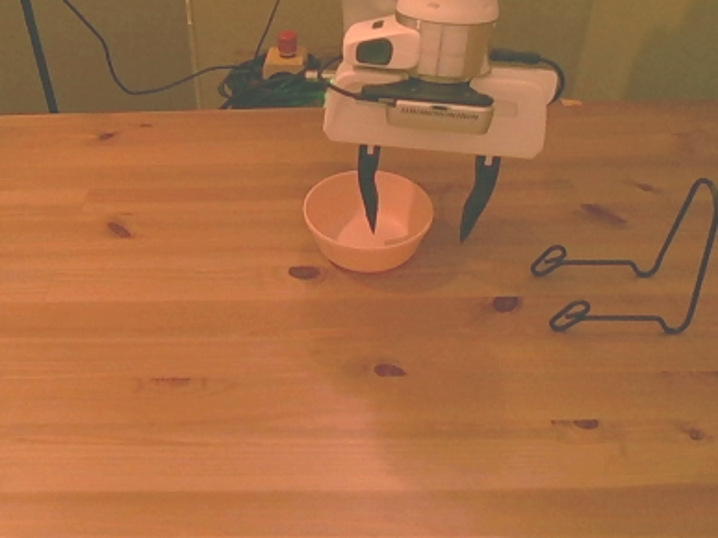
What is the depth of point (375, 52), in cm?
63.0
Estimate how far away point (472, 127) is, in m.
0.66
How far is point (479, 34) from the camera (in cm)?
60.5
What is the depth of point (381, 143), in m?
0.68
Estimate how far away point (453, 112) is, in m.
0.65
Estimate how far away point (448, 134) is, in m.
0.66
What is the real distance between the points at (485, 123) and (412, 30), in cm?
11.1
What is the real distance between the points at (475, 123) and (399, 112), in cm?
6.7
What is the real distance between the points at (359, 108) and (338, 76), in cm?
3.7
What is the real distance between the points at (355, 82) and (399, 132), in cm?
6.3
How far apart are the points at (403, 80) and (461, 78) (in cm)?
5.2
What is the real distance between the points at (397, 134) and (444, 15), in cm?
12.2
